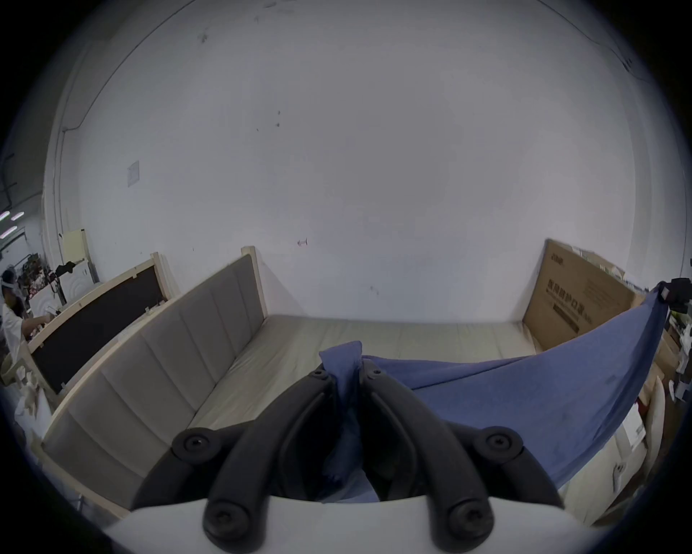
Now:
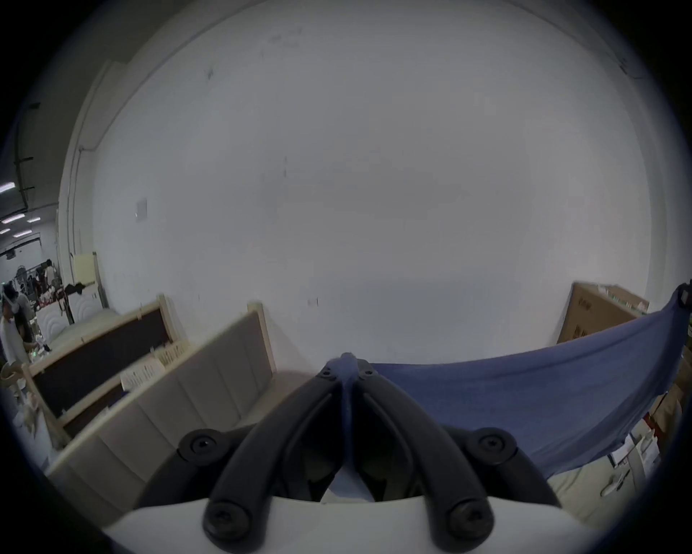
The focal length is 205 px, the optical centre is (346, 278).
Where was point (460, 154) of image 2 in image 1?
[435, 116]
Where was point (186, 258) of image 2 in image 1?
[182, 214]
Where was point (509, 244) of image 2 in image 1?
[479, 196]
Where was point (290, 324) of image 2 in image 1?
[281, 266]
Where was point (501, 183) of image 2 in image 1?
[472, 143]
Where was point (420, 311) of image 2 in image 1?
[397, 251]
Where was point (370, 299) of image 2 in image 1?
[352, 239]
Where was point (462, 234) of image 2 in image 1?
[434, 183]
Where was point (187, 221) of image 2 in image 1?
[183, 180]
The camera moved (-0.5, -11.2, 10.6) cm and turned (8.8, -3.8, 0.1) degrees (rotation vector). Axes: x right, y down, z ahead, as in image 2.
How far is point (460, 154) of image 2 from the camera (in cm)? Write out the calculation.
Same point in image 1: (435, 116)
Lens distortion: too large to triangulate
Estimated depth ≈ 56.5 cm
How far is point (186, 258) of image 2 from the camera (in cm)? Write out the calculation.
Same point in image 1: (182, 214)
Lens distortion: too large to triangulate
Estimated depth ≈ 91.6 cm
